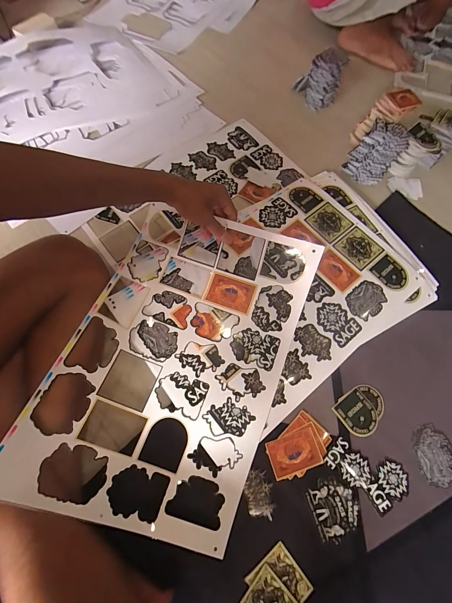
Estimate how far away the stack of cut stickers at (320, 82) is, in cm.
68.2
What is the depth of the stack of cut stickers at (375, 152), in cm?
59.2
